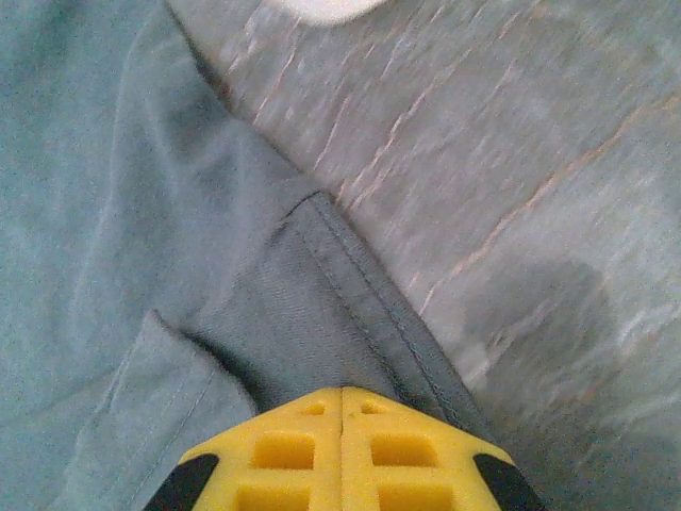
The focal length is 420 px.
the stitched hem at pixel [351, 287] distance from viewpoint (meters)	0.100
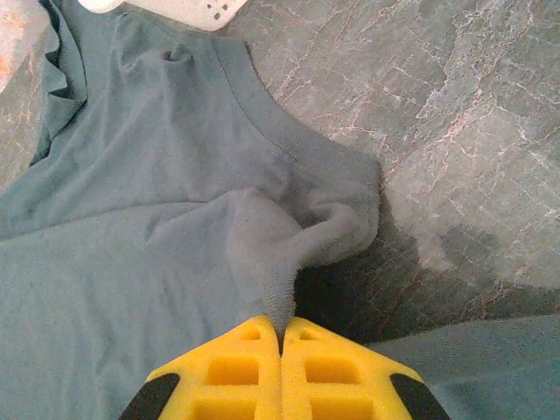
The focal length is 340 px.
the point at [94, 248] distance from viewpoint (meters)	0.332
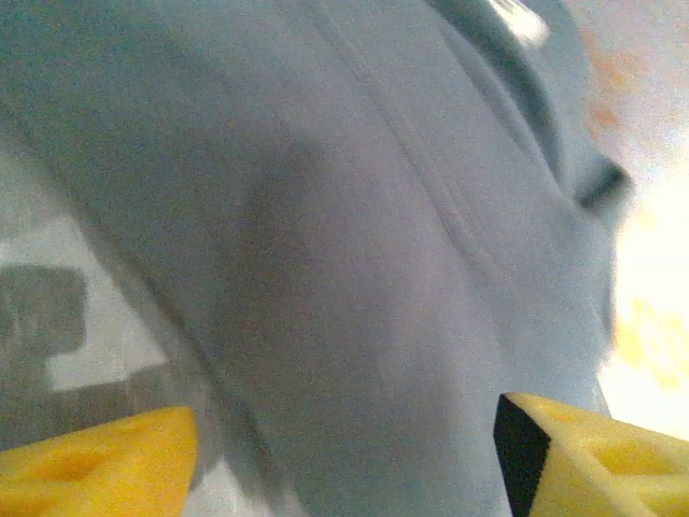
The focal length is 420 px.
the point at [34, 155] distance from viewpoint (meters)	0.095
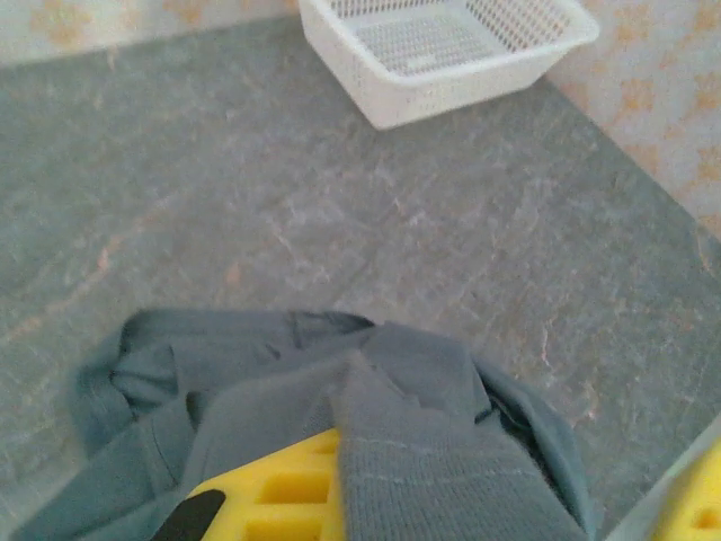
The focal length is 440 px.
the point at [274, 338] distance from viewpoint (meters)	0.388
